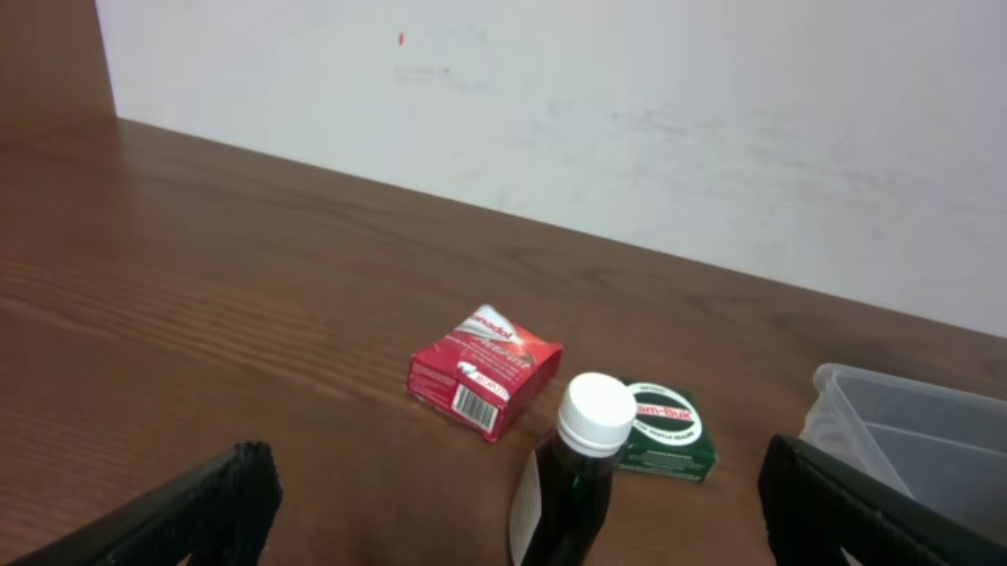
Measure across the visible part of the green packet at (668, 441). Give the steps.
Real size: about 5.8 cm
Endpoints: (666, 475), (673, 390)
Apparent size = sqrt((673 - 666)^2 + (475 - 390)^2) = 85 px
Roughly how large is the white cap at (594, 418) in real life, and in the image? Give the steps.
Real size: about 3.4 cm
Endpoints: (584, 453), (609, 375)
Apparent size = sqrt((609 - 584)^2 + (453 - 375)^2) = 82 px
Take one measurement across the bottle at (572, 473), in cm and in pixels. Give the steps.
Real size: about 4.0 cm
Endpoints: (529, 459), (611, 487)
Apparent size = sqrt((611 - 529)^2 + (487 - 459)^2) = 87 px
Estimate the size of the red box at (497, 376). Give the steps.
Real size: about 7.3 cm
Endpoints: (439, 340), (533, 398)
Apparent size = sqrt((533 - 439)^2 + (398 - 340)^2) = 110 px
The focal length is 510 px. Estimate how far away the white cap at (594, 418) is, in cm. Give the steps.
Depth = focal length * real size / apparent size = 510 * 3.4 / 82 = 21.1 cm
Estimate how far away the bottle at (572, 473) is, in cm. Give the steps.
Depth = focal length * real size / apparent size = 510 * 4.0 / 87 = 23.4 cm
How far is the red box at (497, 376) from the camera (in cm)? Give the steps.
Depth = focal length * real size / apparent size = 510 * 7.3 / 110 = 33.8 cm
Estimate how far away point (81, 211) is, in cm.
44.2
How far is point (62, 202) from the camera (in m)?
0.448
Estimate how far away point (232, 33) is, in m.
0.566
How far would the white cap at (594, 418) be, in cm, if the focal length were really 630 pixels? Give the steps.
Depth = focal length * real size / apparent size = 630 * 3.4 / 82 = 26.1 cm
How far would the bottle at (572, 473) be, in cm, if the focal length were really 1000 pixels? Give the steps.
Depth = focal length * real size / apparent size = 1000 * 4.0 / 87 = 46.0 cm
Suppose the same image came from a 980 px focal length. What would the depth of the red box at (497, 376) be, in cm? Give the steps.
Depth = focal length * real size / apparent size = 980 * 7.3 / 110 = 65.0 cm
